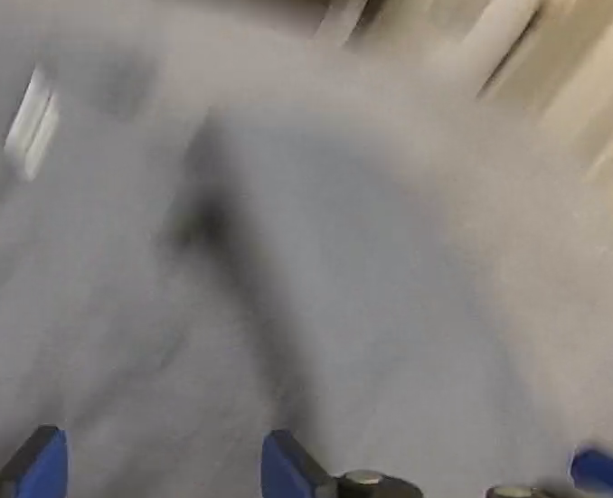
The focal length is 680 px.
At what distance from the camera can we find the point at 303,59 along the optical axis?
569 millimetres

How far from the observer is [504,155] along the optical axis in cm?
68.0

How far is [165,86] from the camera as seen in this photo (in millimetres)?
407

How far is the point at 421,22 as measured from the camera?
196.1 cm

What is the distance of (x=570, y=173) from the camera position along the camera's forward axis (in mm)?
774

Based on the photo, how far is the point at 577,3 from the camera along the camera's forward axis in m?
1.92

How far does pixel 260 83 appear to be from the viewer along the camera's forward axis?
0.49 metres

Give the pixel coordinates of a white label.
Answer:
(31, 122)

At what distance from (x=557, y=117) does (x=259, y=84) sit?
1779 millimetres

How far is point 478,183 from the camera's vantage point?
22.95 inches

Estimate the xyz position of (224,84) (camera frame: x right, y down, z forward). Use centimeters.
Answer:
(-5.3, -11.3, 45.3)

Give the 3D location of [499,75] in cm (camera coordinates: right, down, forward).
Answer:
(65.7, -57.3, 215.1)
